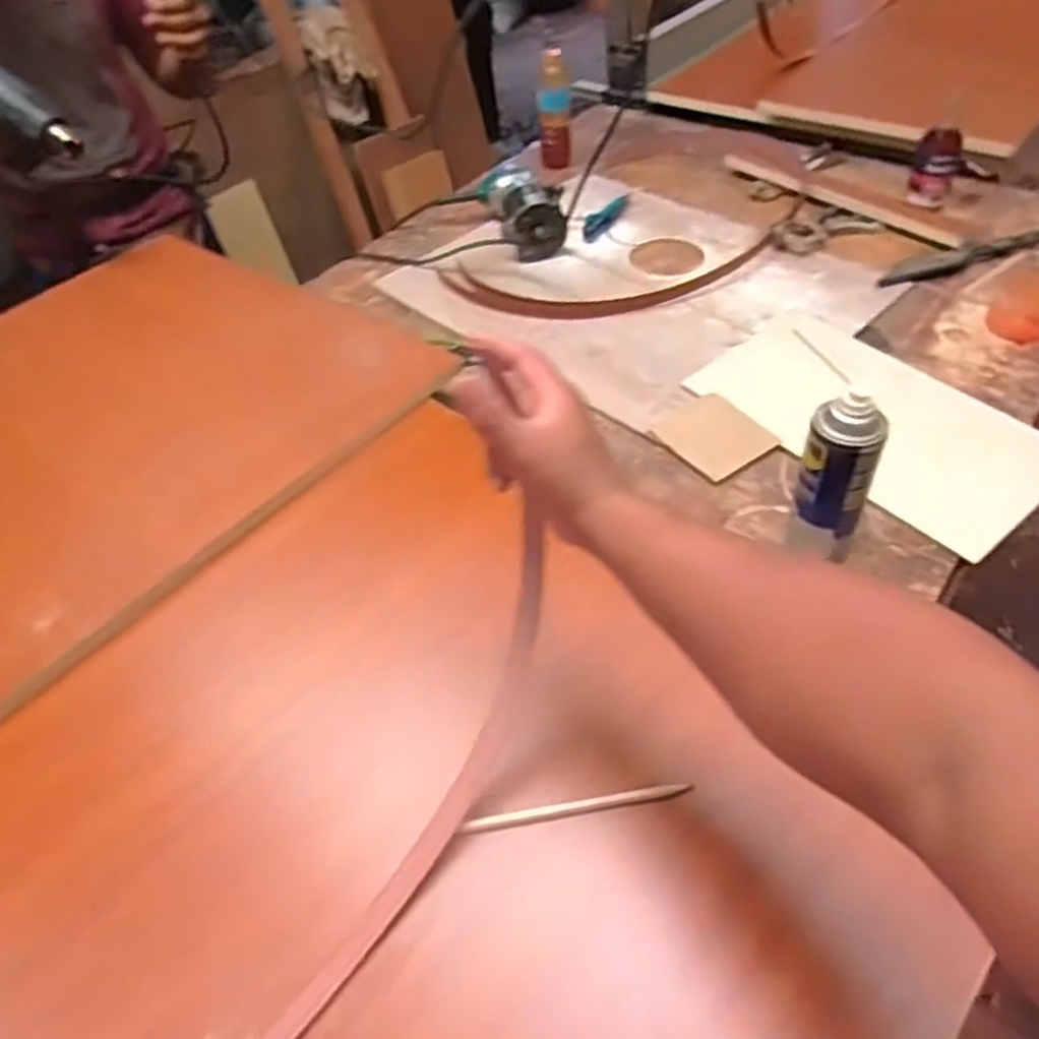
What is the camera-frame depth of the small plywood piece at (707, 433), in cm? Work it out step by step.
Opposite edges: (651, 428), (779, 445)
True size parallel to the image plane ≈ 14.8 cm
Size in pixels = √((779 − 651)² + (445 − 428)²) = 129 px
Focal length ≈ 810 px
Distance = focal length × true size / size in pixels = 810 × 14.8 / 129 = 92.9 cm
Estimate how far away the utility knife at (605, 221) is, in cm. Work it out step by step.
Opposite edges: (582, 236), (629, 197)
True size parallel to the image plane ≈ 9.6 cm
Size in pixels = √((629 − 582)² + (236 − 197)²) = 61 px
Distance = focal length × true size / size in pixels = 810 × 9.6 / 61 = 127.5 cm
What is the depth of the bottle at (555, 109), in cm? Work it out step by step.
Opposite edges: (552, 47), (554, 170)
True size parallel to the image plane ≈ 21.5 cm
Size in pixels = √((554 − 552)² + (170 − 47)²) = 123 px
Distance = focal length × true size / size in pixels = 810 × 21.5 / 123 = 141.6 cm
